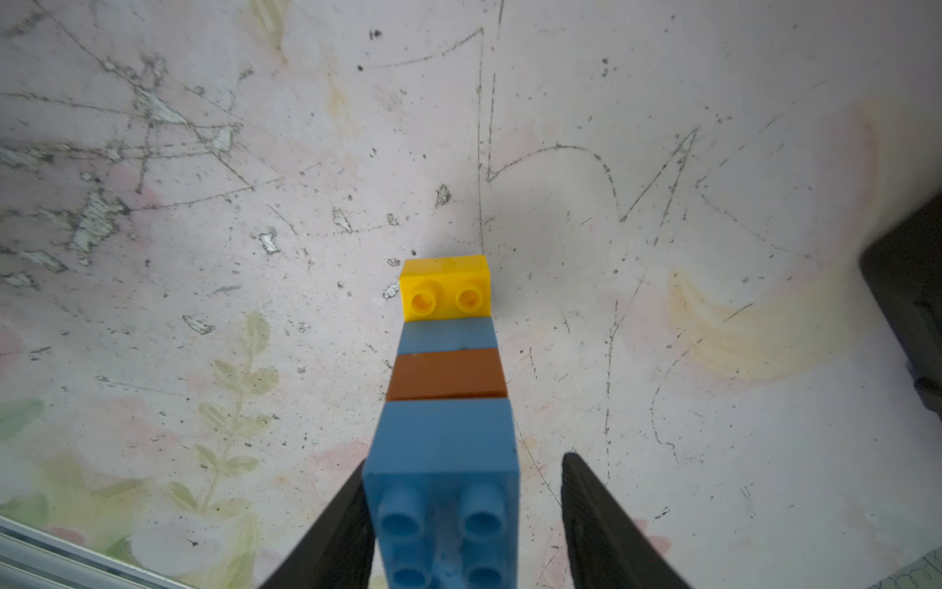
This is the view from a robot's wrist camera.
- I need the length of the brown brick at (466,373). Answer in a sentence.
- The overall length of the brown brick at (466,373) works out to 3.1 centimeters.
- I'm trying to figure out if the brown brick at (466,373) or the long blue brick at (443,467) is closer to the camera. Which? Answer in a sentence.
- Between the brown brick at (466,373) and the long blue brick at (443,467), the one more in the foreground is the long blue brick.
- What's the 3D distance the brown brick at (466,373) to the long blue brick at (443,467)? Answer in a sentence.
- Between the brown brick at (466,373) and the long blue brick at (443,467), the distance is 2.8 centimeters.
